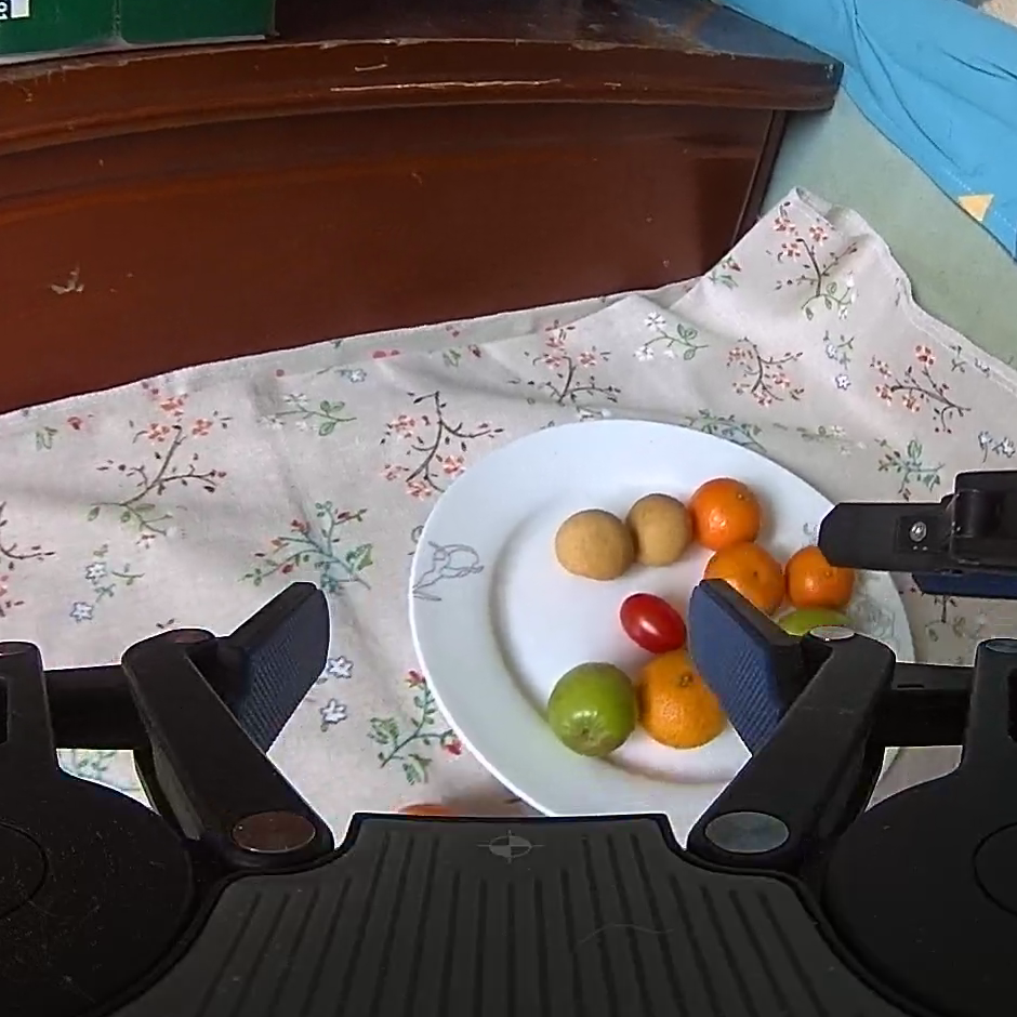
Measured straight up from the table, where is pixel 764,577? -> ~26 mm
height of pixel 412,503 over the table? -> ~0 mm
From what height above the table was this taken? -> ~259 mm
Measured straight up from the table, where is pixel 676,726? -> ~25 mm
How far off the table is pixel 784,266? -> ~50 mm
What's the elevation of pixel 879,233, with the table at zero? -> ~85 mm
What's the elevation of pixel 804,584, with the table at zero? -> ~23 mm
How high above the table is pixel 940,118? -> ~161 mm
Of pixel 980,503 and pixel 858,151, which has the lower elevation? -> pixel 858,151
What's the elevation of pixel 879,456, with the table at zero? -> ~0 mm
